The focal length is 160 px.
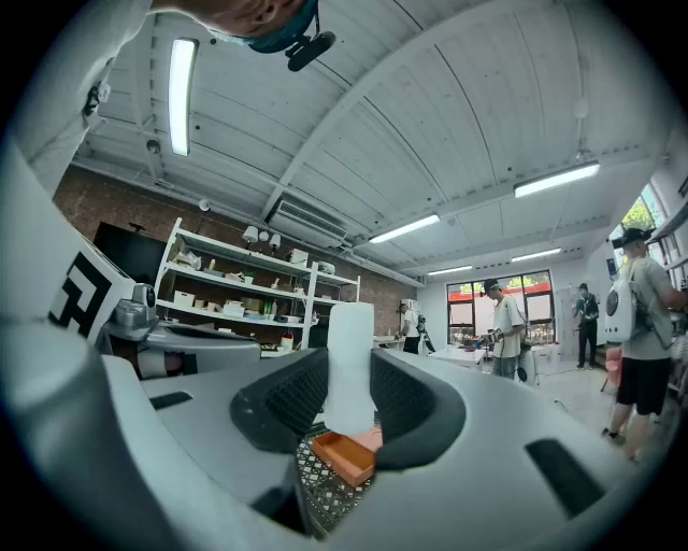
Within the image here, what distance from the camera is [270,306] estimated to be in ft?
7.658

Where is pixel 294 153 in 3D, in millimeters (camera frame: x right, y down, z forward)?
(-660, -1440, 1683)

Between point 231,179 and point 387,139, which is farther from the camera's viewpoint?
point 231,179

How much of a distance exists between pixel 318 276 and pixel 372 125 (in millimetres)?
2357

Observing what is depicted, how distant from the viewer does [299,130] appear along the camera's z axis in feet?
4.578

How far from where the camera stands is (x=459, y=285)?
523.1 cm

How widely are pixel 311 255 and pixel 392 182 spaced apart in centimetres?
224.4

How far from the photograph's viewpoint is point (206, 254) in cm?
213.9

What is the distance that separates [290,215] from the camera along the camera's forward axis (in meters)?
2.484

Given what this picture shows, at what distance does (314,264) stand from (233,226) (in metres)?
1.646

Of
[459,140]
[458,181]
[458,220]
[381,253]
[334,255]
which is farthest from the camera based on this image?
[381,253]

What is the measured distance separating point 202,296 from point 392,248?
4.093 m

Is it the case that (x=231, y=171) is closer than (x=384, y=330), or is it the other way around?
(x=231, y=171)

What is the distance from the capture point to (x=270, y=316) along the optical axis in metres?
2.109

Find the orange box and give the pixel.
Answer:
[347, 456]

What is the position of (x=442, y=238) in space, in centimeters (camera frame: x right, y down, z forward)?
(211.0, -71.7, 327.8)

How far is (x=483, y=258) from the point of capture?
3829mm

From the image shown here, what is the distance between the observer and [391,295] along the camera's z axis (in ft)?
17.027
